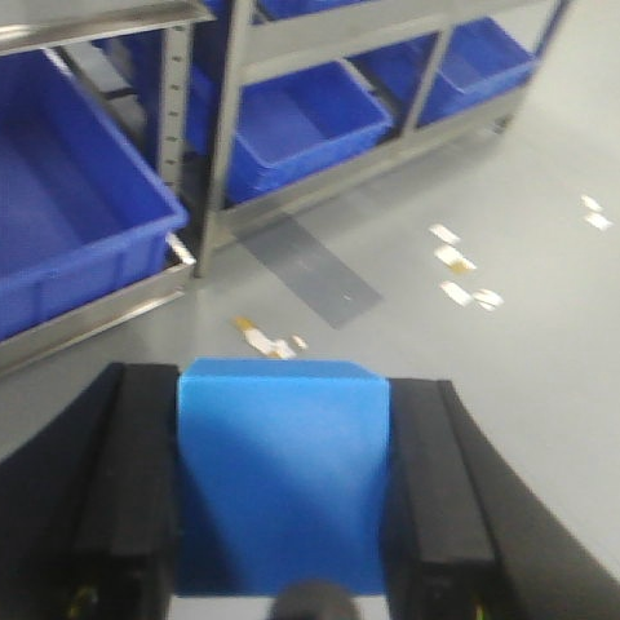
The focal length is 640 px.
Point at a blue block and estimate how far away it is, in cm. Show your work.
Pixel: (284, 439)
Endpoints: (284, 362), (284, 588)
Size in the image = 588 - 362 = 226 px
Real size ≈ 4.0 cm
Depth = focal length * real size / size in the image = 640 * 4.0 / 226 = 11.3 cm
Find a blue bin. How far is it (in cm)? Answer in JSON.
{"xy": [38, 212], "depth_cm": 122.6}
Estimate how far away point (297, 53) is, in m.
1.149
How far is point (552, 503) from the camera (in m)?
1.206
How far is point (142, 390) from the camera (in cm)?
10.6
